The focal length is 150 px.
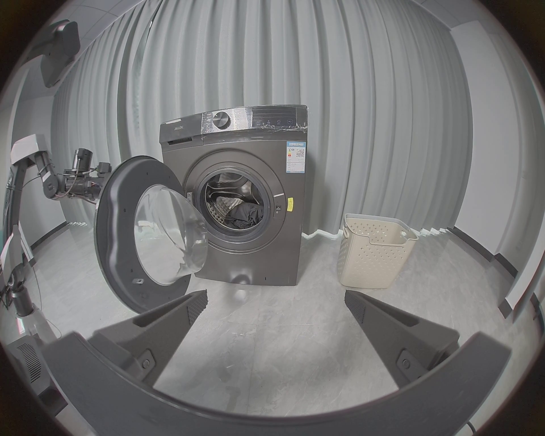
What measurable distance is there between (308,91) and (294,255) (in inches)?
42.04

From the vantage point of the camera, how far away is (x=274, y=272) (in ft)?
2.354

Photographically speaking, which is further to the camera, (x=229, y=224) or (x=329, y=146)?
(x=329, y=146)

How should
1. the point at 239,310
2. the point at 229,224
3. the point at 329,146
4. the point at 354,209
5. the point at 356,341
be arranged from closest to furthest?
1. the point at 356,341
2. the point at 239,310
3. the point at 229,224
4. the point at 329,146
5. the point at 354,209

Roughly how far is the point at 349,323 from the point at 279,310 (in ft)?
1.107

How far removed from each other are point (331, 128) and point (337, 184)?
1.387ft

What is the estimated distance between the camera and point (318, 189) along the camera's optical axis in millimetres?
1122

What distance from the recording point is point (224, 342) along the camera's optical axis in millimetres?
479

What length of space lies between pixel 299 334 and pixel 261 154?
2.405 feet

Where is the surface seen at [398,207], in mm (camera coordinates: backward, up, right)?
(-1114, 97, 1168)

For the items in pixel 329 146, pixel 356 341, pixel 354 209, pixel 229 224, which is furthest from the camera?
pixel 354 209

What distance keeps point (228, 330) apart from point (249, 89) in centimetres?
141.3

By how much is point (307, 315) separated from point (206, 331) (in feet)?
1.522

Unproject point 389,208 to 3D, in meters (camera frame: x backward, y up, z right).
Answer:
(-1.142, 0.083, 1.069)

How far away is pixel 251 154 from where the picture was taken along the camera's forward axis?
1.628 feet

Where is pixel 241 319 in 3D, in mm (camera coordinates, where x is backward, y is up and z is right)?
(-587, -468, -142)

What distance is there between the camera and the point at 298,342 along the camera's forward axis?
1.592 feet

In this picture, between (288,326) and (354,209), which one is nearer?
(288,326)

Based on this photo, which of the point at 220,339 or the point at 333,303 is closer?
the point at 220,339

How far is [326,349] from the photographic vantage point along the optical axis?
0.445 m

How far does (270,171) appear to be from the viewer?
519 millimetres

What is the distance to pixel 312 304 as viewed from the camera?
656mm

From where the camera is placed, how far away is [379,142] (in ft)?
2.987
